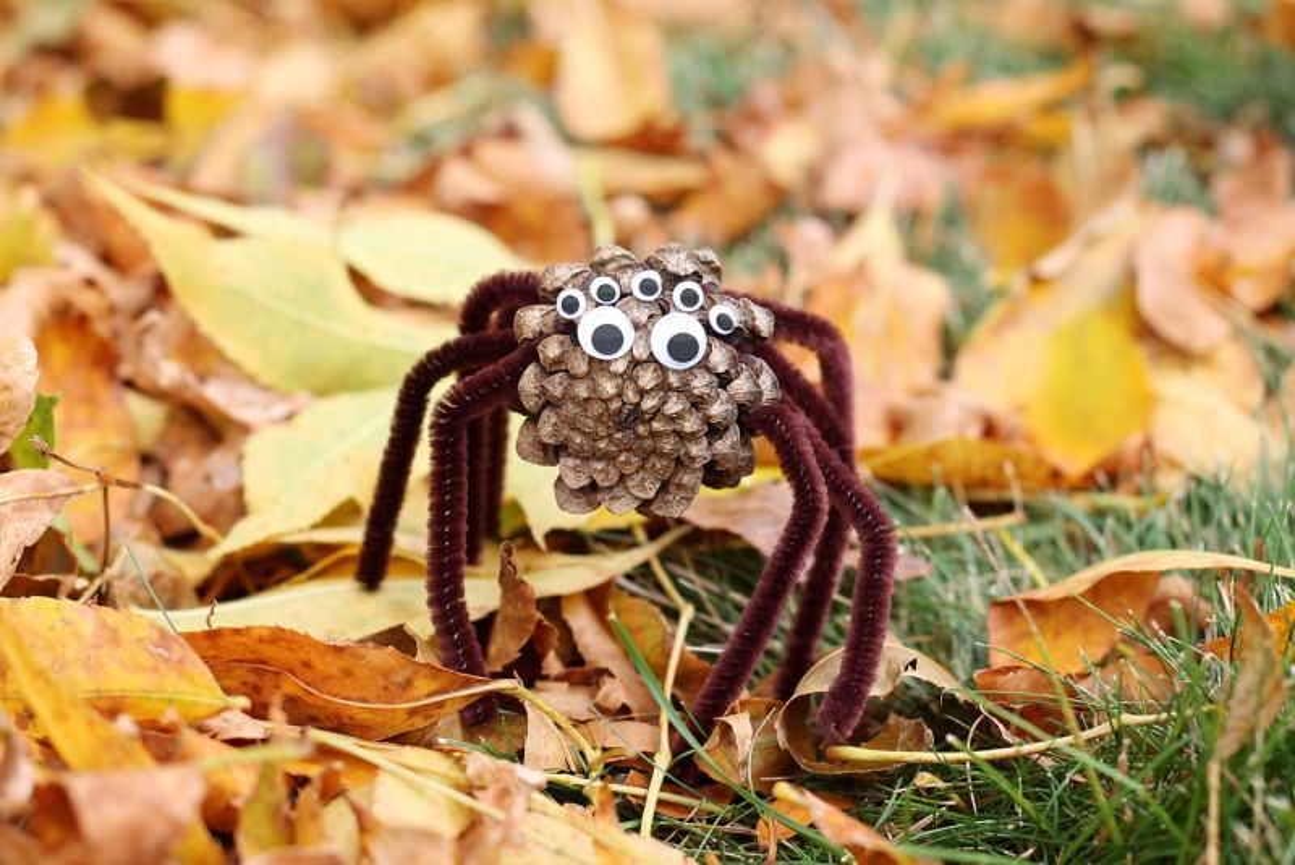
length estimate for the yellow leaf at pixel (410, 595) (cm): 12.4
the twig at pixel (996, 754) overall length (cm): 7.1
the pinecone at pixel (640, 381) physical width (cm): 5.1
the pinecone at pixel (640, 381) camera distance (cm): 39.5
the fuzzy chenille stem at pixel (457, 514) width estimate (cm): 0.8
the pinecone spider craft at pixel (645, 449) width, estimated (cm): 10.3
the yellow leaf at pixel (410, 595) depth (from camera) (cm): 46.6
depth reading for the brown leaf at pixel (334, 679) (cm): 41.5
